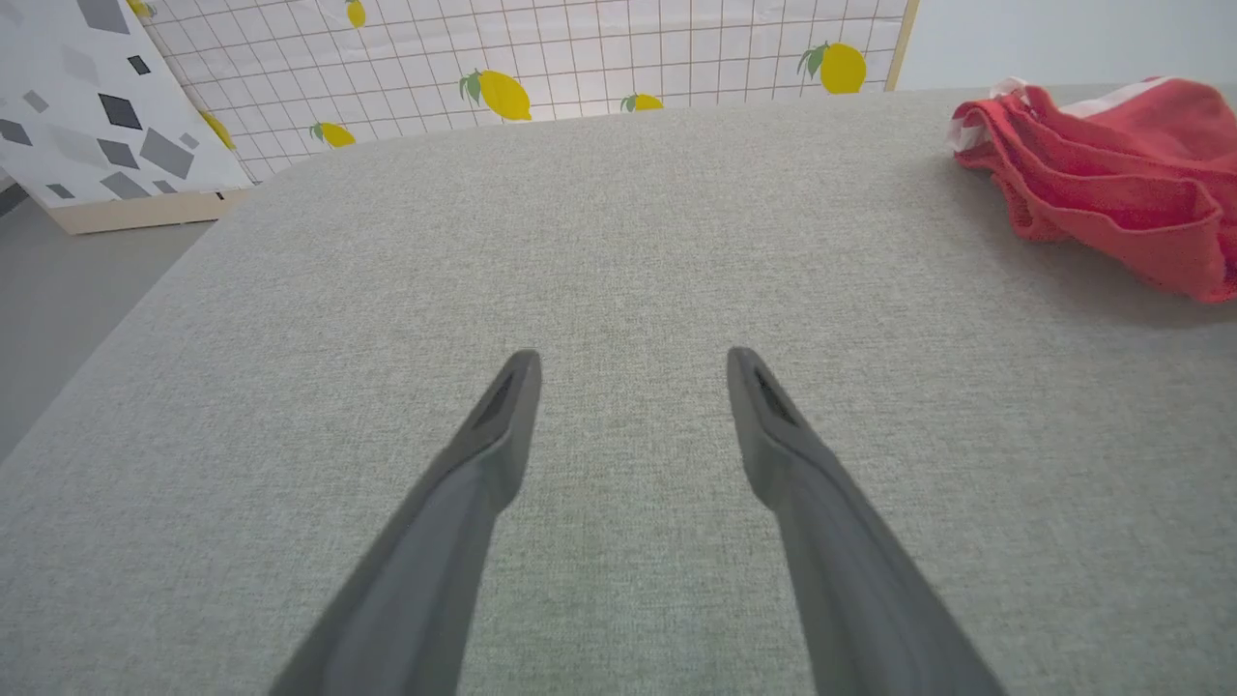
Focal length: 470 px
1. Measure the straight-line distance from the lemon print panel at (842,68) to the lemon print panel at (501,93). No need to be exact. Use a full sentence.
The real-world distance between the lemon print panel at (842,68) and the lemon print panel at (501,93) is approximately 597 mm.
